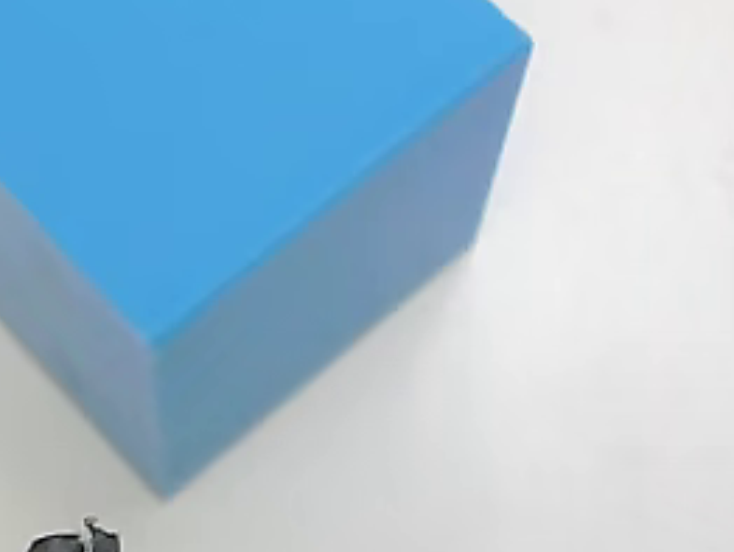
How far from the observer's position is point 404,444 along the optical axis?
9.28 inches

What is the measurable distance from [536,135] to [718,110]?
0.086ft

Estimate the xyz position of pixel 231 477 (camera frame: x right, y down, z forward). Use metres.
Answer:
(-0.016, 0.024, 0.232)

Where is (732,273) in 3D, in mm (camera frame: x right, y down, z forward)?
(48, 0, 250)

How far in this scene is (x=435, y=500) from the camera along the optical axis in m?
0.233

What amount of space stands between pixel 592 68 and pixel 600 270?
0.098ft

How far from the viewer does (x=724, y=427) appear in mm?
241

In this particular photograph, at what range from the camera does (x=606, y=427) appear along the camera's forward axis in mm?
240

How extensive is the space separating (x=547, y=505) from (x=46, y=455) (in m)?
0.061

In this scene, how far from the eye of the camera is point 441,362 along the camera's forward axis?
24.0 cm

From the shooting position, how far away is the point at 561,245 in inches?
9.79

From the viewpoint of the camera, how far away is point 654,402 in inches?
9.51

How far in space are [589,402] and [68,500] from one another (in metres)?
0.065

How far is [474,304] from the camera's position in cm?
24.4
